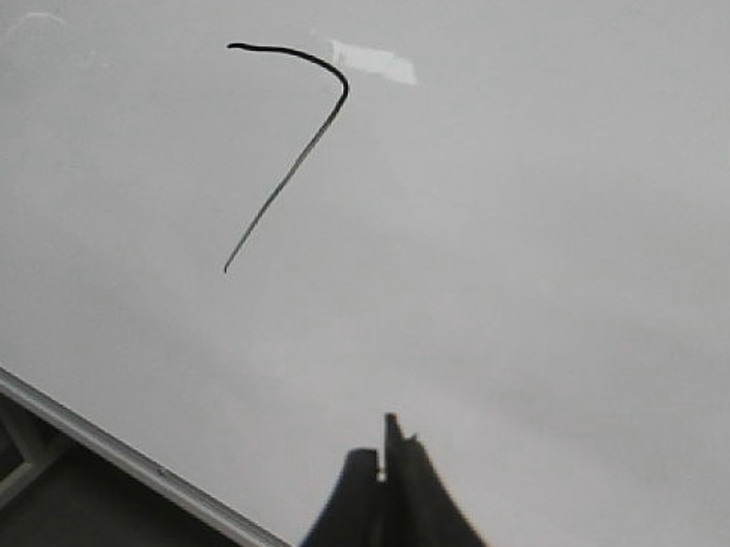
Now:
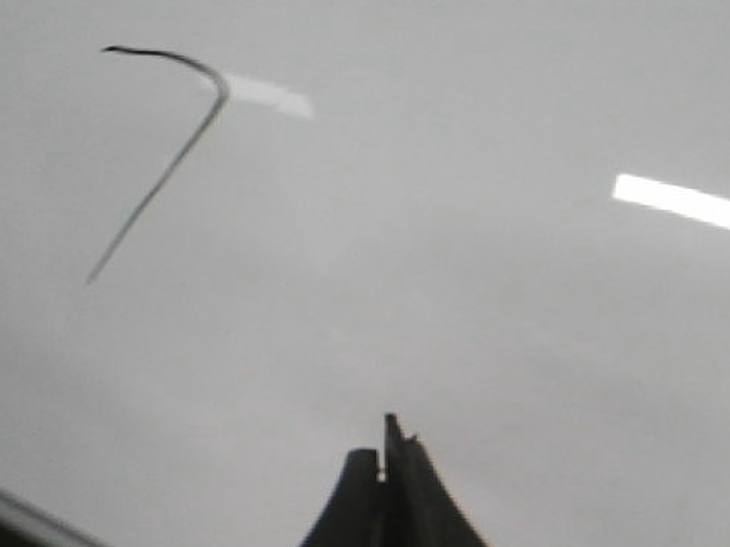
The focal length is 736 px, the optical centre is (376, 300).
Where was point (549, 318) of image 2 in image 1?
[689, 320]
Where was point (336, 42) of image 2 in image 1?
[463, 32]
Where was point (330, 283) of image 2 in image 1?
[454, 279]
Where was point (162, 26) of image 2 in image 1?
[288, 21]
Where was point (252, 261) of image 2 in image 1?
[376, 255]
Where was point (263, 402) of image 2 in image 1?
[387, 393]
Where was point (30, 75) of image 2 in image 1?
[164, 73]
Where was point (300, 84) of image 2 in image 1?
[425, 77]
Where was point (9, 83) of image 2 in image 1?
[145, 81]
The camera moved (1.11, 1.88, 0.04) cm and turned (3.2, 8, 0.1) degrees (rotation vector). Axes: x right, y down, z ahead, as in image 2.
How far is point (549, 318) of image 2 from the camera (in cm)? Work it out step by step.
Same point in image 1: (689, 320)
Lens distortion: small
Without the rotation = (689, 320) rotated by (-3.2, -8, -0.1) degrees = (575, 359)
Parallax in y = 359 − 318 = 41 px
Pixels from centre = 359 − 300 = 59 px
Depth = (focal length × move down − pixels from centre × move ahead) / parallax = (736 × 1.88 − 59 × 0.04) / 41 = (1383.68 − 2.36) / 41 = 1381.32 / 41 = 33.7 cm
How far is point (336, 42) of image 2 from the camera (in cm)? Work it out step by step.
Same point in image 1: (463, 32)
Lens distortion: small
Without the rotation = (463, 32) rotated by (-3.2, -8, -0.1) degrees = (359, 79)
Parallax in y = 79 − 42 = 37 px
Pixels from centre = 79 − 300 = -221 px
Depth = (focal length × move down − pixels from centre × move ahead) / parallax = (736 × 1.88 − (-221) × 0.04) / 37 = (1383.68 − (-8.84)) / 37 = 1392.52 / 37 = 37.6 cm
